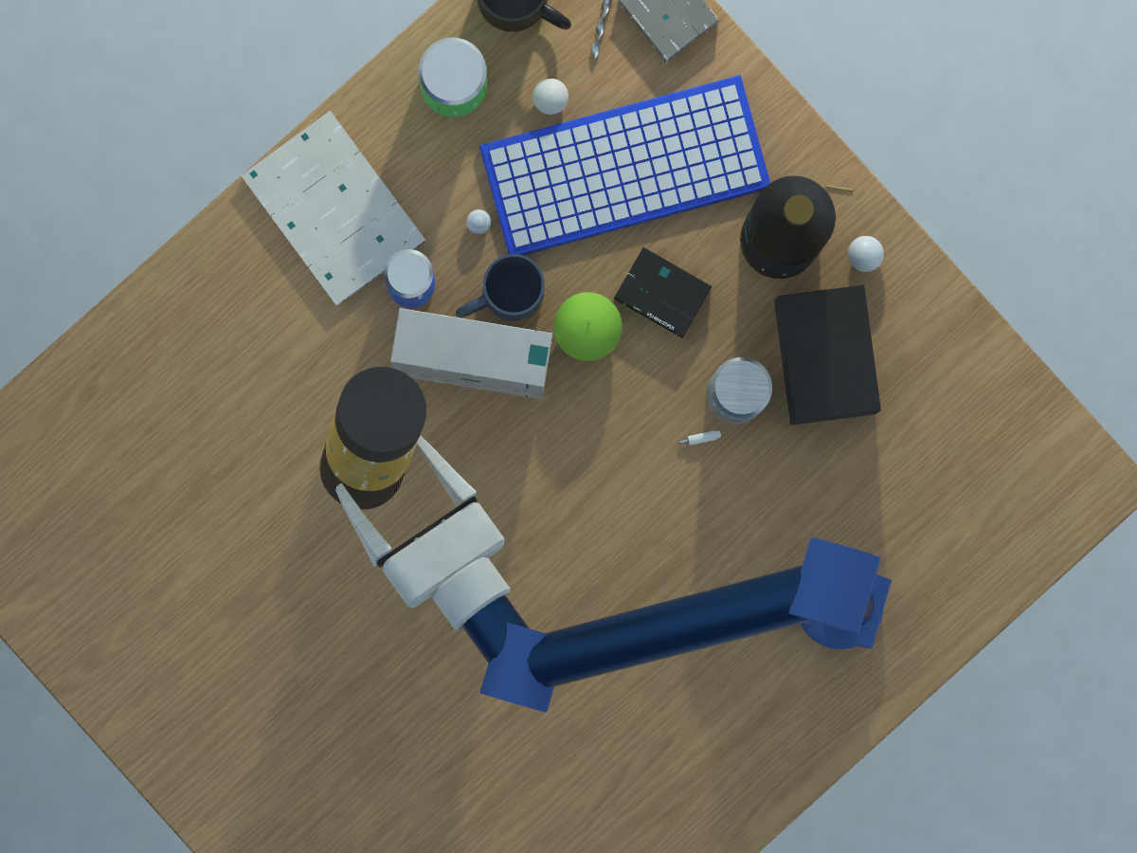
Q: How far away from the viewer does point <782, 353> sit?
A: 4.55 m
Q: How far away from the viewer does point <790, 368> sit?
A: 4.50 m
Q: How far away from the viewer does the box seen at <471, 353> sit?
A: 4.36 m
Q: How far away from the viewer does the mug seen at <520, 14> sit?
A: 4.58 m
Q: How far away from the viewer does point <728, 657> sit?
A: 4.55 m
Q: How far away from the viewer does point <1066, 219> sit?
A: 5.51 m
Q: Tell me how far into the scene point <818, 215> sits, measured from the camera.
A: 4.31 m
